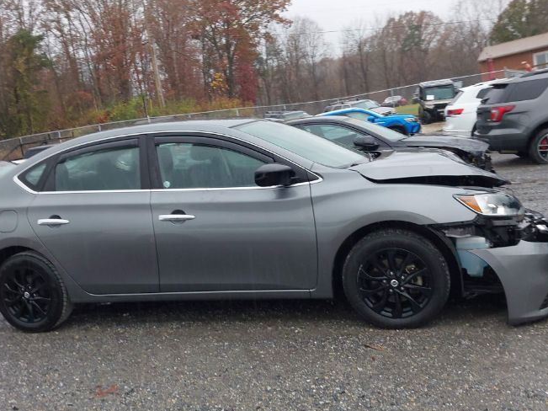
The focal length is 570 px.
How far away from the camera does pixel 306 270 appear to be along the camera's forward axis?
4.10 m

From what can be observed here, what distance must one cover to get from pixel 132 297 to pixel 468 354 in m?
2.49

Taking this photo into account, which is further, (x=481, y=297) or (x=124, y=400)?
(x=481, y=297)

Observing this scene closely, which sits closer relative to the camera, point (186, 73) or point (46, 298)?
point (46, 298)

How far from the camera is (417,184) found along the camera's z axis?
4042 millimetres

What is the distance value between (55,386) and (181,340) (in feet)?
3.08

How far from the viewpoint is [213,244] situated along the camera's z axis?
4203 millimetres

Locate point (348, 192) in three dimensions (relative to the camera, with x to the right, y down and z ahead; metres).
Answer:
(0.53, -0.09, 4.06)

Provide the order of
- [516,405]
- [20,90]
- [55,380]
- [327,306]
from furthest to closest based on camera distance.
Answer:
[20,90], [327,306], [55,380], [516,405]

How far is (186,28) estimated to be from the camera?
42.7m

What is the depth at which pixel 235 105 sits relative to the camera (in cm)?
3844

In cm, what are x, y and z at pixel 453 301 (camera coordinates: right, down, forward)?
(139, 74, 451)

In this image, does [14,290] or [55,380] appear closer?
[55,380]

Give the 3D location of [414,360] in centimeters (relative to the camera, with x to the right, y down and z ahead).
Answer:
(88, 97, 364)

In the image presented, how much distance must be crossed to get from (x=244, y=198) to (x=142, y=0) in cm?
4125

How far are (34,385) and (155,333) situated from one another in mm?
967

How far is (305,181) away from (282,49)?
63.2 meters

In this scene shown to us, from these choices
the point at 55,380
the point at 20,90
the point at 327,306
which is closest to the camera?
the point at 55,380

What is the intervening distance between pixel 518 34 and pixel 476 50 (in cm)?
651

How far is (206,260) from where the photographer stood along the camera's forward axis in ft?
13.9

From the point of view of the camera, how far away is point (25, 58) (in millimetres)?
32481

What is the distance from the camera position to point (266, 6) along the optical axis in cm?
4579

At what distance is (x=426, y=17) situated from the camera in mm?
69225
